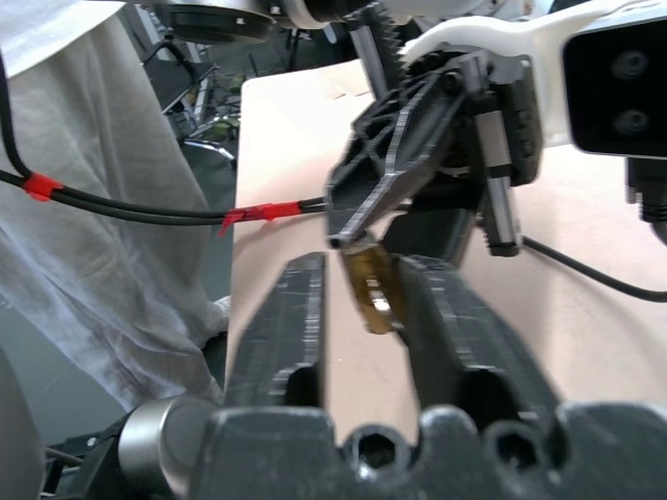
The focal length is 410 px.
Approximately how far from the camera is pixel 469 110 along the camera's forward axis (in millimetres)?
128

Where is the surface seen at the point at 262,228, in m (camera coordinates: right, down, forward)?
(-0.054, -0.014, 0.337)

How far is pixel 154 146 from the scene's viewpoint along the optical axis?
72.3cm

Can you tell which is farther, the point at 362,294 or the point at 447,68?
the point at 447,68

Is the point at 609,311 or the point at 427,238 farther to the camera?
the point at 609,311

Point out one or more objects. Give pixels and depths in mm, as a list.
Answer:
- padlock (374, 291): 93 mm

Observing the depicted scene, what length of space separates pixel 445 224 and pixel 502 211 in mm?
26

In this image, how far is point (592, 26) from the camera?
119 mm

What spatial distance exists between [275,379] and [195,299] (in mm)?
1063

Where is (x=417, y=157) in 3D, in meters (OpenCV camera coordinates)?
(0.021, -0.021, 0.100)

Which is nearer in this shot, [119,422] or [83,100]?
[119,422]

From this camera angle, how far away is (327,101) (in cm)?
49.5

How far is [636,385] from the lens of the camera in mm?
202

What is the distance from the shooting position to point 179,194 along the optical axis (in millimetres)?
820

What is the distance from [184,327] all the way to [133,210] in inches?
32.29

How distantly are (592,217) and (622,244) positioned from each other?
3.0cm

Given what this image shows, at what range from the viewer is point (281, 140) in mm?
442

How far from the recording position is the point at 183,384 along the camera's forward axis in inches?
35.74
